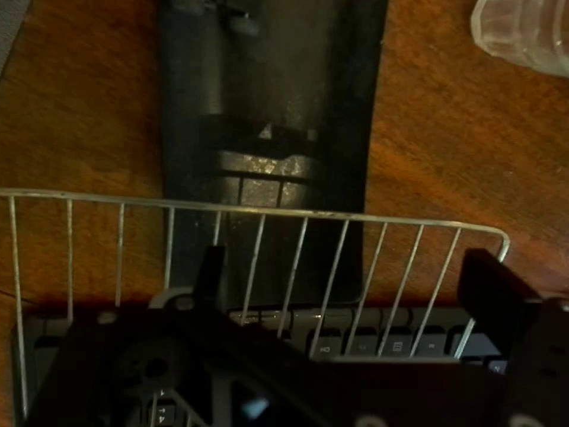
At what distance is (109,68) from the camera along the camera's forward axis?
192 mm

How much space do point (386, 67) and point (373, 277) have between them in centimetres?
12.4

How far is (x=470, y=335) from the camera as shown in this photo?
0.291 metres

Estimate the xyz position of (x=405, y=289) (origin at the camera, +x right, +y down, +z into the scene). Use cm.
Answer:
(7.7, 4.9, 28.4)

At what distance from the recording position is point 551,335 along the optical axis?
0.099m

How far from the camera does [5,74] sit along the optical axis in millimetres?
183

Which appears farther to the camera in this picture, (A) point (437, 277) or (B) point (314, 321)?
(A) point (437, 277)

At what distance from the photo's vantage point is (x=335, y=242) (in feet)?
0.809

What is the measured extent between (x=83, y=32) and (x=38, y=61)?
0.024m

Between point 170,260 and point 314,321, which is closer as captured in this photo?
point 170,260

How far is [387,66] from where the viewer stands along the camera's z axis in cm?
22.7

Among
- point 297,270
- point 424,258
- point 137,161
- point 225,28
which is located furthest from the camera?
point 424,258

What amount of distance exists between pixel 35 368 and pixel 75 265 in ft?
0.183

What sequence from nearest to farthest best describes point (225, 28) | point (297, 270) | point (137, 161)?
point (225, 28) → point (137, 161) → point (297, 270)

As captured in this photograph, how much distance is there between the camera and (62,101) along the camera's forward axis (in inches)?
7.58

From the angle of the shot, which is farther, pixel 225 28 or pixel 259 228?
pixel 259 228

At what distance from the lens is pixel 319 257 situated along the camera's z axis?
24.6 centimetres

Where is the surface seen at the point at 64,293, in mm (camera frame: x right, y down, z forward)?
(-118, 43, 227)

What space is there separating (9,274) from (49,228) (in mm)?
33

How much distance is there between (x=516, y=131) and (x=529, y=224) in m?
0.066

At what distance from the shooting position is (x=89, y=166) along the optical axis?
0.677 ft

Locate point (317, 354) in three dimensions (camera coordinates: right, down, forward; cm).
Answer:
(1.9, 8.5, 26.1)

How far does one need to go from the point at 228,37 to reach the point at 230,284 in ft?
0.412
